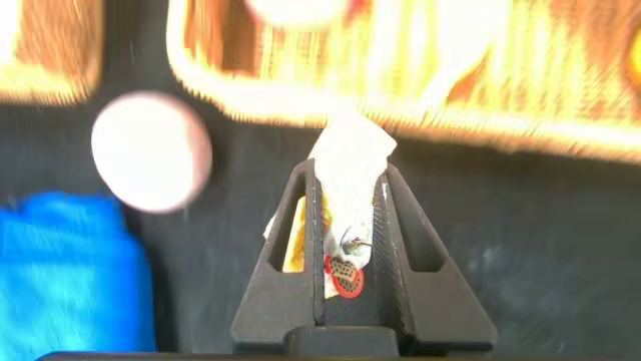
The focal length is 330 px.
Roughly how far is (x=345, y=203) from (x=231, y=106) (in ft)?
0.487

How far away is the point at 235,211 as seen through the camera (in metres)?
0.235

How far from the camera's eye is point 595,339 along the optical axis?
239 mm

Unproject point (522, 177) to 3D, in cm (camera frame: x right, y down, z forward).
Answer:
(14.9, -0.4, 23.6)

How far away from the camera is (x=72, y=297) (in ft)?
0.639

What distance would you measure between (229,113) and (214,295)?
5.19 inches

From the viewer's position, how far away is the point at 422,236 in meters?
0.092

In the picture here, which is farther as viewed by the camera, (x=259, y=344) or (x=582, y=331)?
(x=582, y=331)

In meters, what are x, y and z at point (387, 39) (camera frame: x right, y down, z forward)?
(0.048, -0.101, 0.227)

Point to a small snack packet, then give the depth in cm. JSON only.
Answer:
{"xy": [345, 175], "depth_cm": 11.4}

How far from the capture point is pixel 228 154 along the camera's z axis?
0.765ft

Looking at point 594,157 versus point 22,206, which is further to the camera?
point 594,157

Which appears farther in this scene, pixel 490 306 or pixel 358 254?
pixel 490 306

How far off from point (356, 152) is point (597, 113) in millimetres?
223

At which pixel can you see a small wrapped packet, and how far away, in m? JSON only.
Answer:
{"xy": [345, 201], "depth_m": 0.116}

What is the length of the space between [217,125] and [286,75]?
6.1cm

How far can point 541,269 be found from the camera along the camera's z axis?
0.237 metres

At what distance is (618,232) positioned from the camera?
237mm

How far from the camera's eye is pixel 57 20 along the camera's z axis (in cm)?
18.5
